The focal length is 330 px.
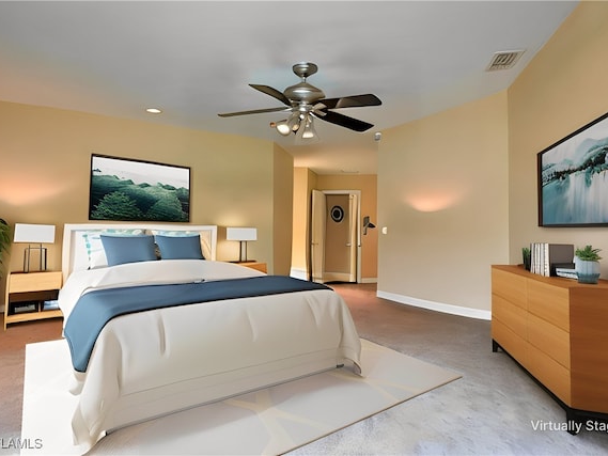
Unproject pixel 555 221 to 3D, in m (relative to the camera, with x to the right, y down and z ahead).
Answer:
(2.07, -0.05, 2.70)

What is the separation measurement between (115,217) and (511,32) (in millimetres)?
4809

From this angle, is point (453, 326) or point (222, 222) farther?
point (222, 222)

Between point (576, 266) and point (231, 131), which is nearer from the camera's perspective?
point (576, 266)

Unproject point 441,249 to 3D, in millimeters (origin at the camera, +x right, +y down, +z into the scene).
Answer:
(1885, 290, 4506)

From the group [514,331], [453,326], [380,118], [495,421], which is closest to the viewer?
[495,421]

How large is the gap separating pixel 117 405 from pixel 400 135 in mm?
4811

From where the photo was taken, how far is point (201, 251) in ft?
14.1

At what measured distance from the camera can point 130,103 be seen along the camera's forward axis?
13.4ft

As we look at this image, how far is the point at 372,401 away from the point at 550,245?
5.31ft

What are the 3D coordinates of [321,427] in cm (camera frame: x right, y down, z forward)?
(9, 109, 182)

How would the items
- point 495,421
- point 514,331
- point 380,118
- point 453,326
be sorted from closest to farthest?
point 495,421, point 514,331, point 453,326, point 380,118

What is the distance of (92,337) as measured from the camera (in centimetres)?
180

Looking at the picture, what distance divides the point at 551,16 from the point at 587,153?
1120 mm

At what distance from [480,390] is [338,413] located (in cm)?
105

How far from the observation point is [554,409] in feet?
6.54

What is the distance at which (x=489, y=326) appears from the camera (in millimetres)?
3763

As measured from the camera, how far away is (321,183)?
8.41 metres

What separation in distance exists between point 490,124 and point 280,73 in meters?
2.63

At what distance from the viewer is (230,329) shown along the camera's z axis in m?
2.09

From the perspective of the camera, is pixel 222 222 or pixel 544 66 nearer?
pixel 544 66

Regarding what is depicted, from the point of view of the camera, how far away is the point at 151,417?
1880 millimetres

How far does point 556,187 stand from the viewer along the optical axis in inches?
106
